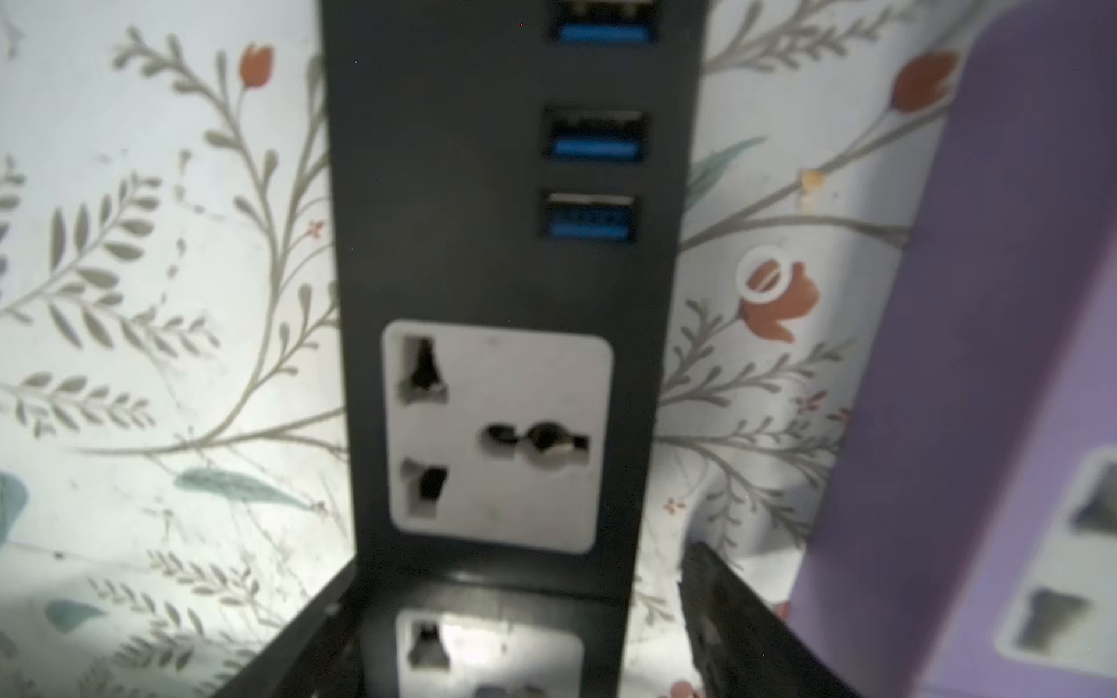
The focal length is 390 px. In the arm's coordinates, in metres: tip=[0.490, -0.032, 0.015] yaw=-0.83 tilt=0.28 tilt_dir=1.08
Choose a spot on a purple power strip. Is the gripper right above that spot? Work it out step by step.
Purple power strip: at (968, 363)
Spot straight below the gripper: (545, 557)
Error right in the picture ≈ 0.071 m
Error up in the picture ≈ 0.053 m
Picture right, in the arm's axes = (cos(yaw), sin(yaw)) = (cos(-0.83), sin(-0.83)) = (0.675, -0.738)
Picture up, in the arm's axes = (-sin(yaw), cos(yaw)) = (0.738, 0.675)
Move = error right · picture right + error up · picture up = 0.071 · (0.675, -0.738) + 0.053 · (0.738, 0.675) = (0.087, -0.017) m
Goal = tip + move = (0.490, -0.032) + (0.087, -0.017) = (0.577, -0.049) m
Distance to move = √(0.087² + (-0.017)²) = 0.089 m
Lined up (within 0.02 m)? 0.089 ≥ 0.02, so no
